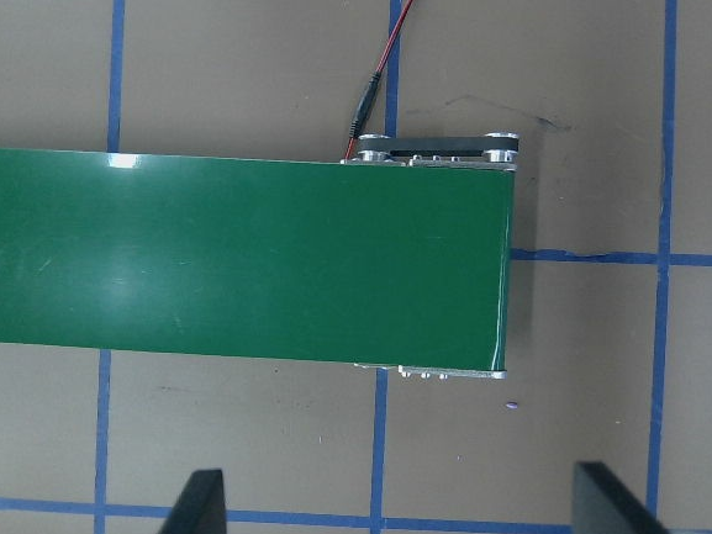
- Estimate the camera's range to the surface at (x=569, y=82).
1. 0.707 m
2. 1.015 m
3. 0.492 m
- 3. 0.492 m
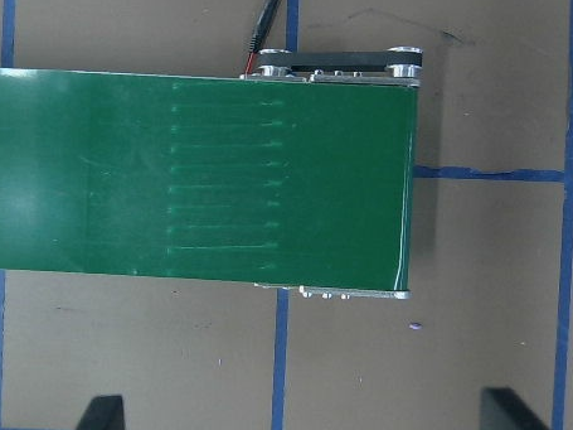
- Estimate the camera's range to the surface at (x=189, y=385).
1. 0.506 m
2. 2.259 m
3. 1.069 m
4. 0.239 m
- 1. 0.506 m
